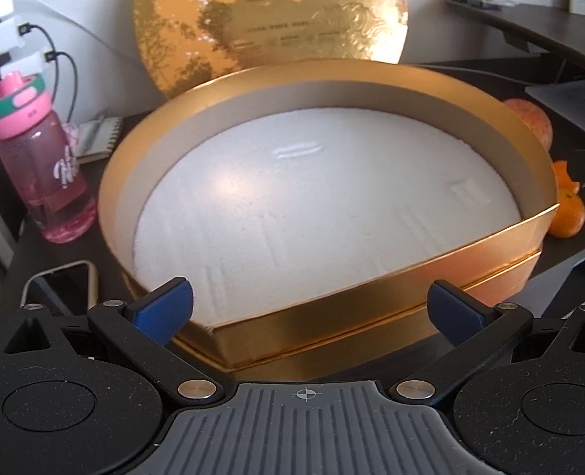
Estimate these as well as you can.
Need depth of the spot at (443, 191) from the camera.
31.6 centimeters
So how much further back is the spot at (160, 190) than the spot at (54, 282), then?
6.8 centimeters
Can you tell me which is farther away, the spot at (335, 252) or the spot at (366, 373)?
The spot at (335, 252)
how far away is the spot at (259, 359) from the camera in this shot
18.9 centimeters
